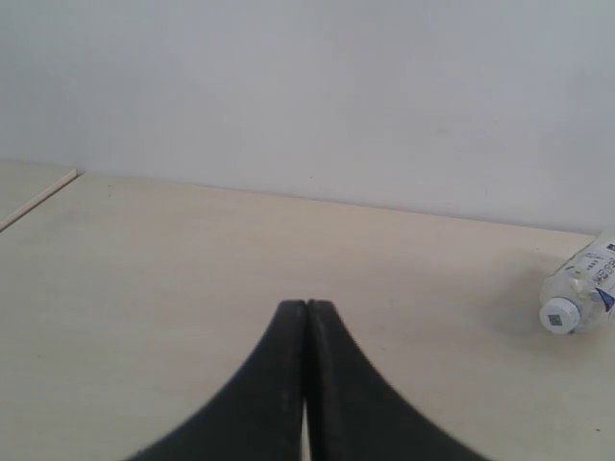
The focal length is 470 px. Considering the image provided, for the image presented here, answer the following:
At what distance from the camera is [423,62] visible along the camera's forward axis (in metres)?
0.58

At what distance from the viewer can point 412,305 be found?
487 millimetres

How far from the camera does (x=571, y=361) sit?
0.43m

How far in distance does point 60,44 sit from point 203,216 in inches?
11.44

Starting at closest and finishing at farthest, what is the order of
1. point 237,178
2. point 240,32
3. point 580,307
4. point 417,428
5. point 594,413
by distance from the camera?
point 417,428
point 594,413
point 580,307
point 240,32
point 237,178

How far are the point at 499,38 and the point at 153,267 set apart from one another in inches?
18.46

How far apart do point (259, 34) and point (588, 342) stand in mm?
490

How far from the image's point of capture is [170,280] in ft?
1.62

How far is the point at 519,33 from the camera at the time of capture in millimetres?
547

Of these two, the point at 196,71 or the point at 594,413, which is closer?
the point at 594,413

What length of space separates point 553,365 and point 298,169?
0.39 meters

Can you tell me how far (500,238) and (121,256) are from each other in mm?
477

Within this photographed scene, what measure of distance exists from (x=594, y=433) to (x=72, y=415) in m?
0.39

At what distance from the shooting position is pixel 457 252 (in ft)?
1.95

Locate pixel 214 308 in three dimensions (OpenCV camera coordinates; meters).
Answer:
(-0.088, 0.096, 0.458)

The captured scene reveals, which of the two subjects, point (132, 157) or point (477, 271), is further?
point (132, 157)

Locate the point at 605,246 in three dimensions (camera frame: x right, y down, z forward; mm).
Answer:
(318, 39, 506)

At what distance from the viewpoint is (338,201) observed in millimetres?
693

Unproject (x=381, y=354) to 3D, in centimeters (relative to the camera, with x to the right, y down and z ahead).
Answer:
(6.7, 12.9, 42.0)

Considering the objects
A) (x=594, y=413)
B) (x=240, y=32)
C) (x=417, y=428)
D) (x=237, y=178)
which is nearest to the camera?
(x=417, y=428)

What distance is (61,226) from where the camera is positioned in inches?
22.59

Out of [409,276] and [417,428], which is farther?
[409,276]

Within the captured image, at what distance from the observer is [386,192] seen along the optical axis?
2.222 feet
